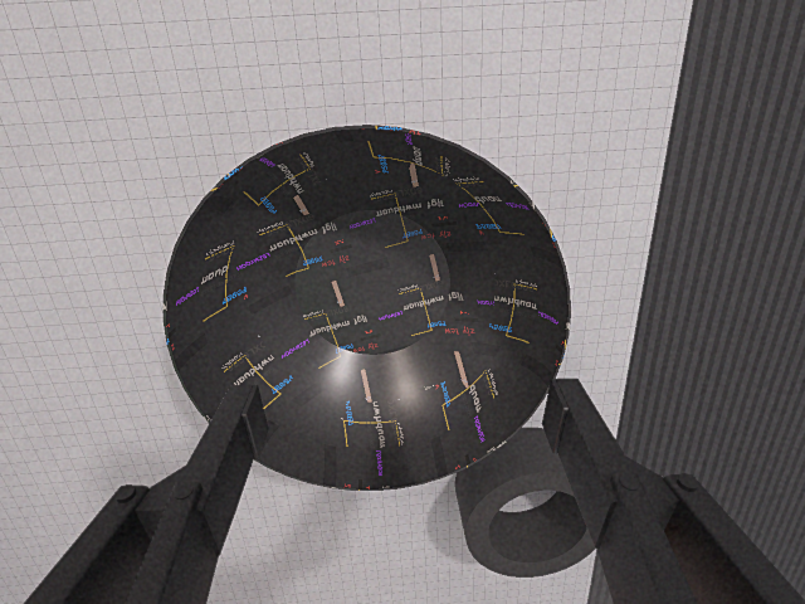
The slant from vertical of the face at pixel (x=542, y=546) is 0°.
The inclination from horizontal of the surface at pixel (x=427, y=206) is 40°.
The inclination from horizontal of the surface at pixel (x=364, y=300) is 0°.
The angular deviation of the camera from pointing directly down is 23°.
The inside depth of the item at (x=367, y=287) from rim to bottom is 75 mm.
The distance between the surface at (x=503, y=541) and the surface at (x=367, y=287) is 238 mm.
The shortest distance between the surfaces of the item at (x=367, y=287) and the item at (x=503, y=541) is 62 mm.
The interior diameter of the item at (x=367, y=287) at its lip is 203 mm.
